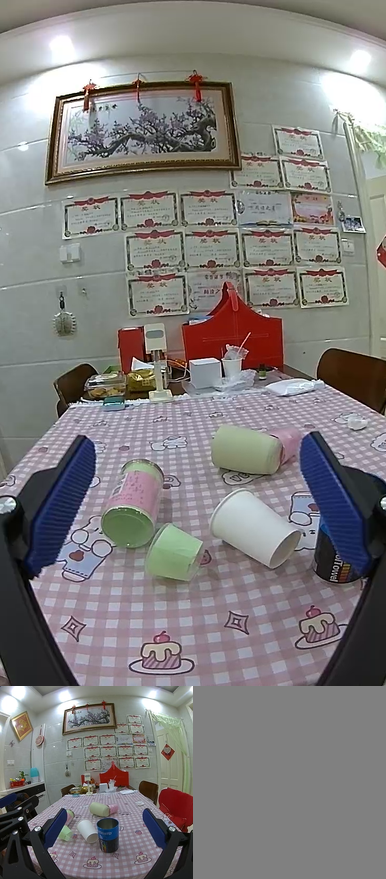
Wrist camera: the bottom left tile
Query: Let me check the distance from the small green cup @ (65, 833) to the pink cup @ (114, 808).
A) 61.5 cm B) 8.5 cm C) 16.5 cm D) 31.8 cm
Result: D
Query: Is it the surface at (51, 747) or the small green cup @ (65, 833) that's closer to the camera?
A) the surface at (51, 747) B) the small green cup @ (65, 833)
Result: B
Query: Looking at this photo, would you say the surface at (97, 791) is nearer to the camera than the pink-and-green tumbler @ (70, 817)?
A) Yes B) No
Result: B
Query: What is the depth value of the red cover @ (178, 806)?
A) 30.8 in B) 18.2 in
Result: B
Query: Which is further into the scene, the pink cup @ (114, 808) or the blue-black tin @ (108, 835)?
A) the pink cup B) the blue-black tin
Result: A
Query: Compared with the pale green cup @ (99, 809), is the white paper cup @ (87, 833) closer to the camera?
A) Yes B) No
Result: A
